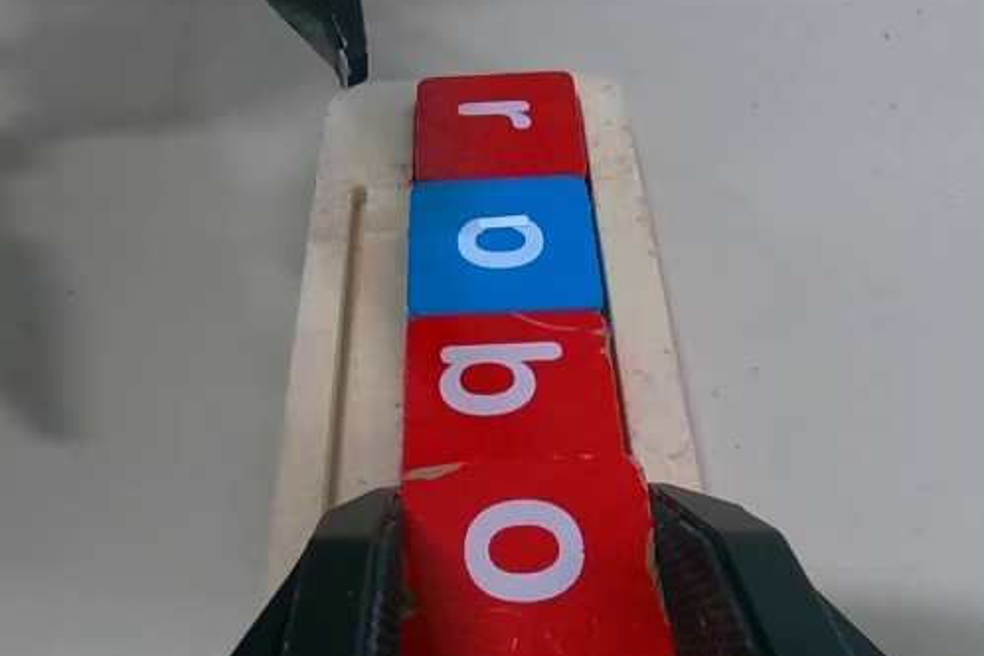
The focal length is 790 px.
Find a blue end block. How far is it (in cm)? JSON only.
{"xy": [500, 246], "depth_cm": 13.0}
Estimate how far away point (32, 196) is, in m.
0.16
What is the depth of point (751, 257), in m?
0.15
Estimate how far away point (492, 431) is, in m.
0.11
